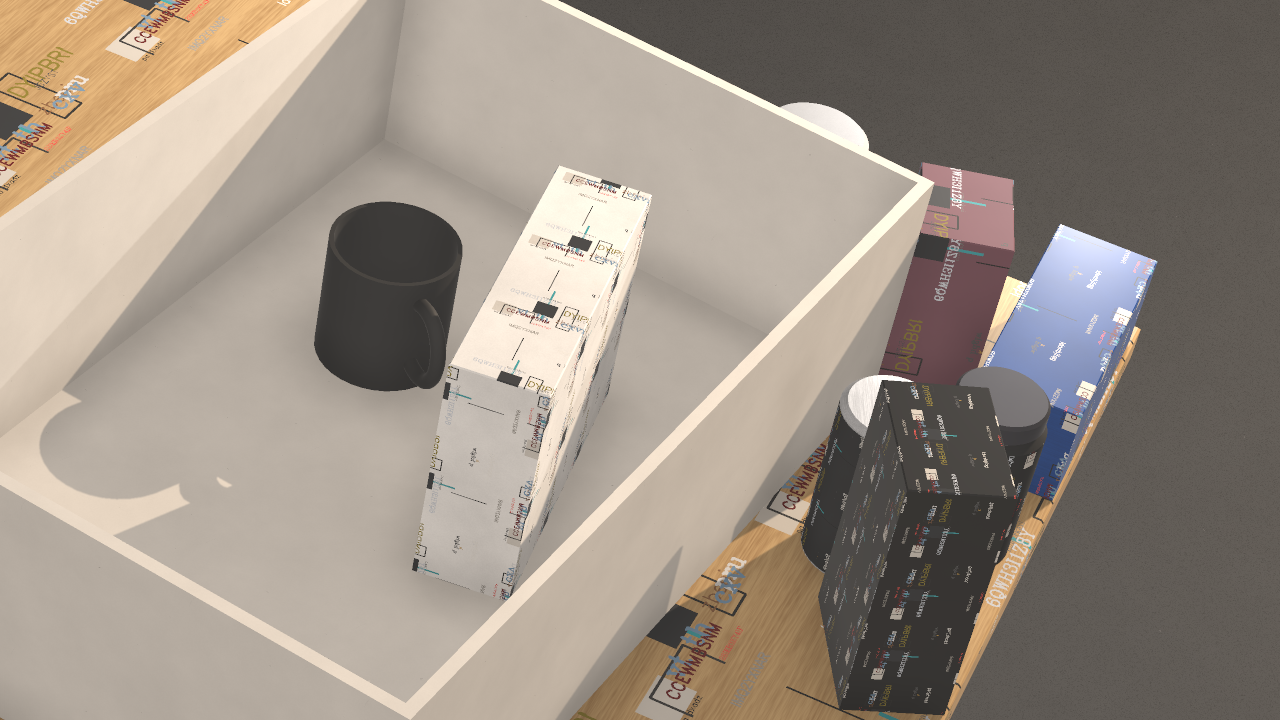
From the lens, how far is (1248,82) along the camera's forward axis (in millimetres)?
3946

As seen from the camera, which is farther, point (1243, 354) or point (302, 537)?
point (1243, 354)

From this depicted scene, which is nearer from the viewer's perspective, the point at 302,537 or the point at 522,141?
the point at 302,537

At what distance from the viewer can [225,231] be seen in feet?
6.734

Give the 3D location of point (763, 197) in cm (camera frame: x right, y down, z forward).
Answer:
(8.1, -10.6, 206.0)

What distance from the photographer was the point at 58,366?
76.12 inches

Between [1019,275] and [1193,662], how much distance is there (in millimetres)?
602

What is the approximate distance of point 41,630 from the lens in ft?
5.523

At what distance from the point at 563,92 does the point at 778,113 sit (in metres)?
0.163

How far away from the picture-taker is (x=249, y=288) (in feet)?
6.752

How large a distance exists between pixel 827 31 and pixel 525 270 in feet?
6.763

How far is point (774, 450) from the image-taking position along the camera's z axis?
194.7 cm

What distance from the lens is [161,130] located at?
1911mm

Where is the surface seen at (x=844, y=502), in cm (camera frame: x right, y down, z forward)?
(12.4, 8.6, 190.6)

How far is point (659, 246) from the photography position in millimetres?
2127

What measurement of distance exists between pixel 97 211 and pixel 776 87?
1.944 meters

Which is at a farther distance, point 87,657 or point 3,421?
point 3,421
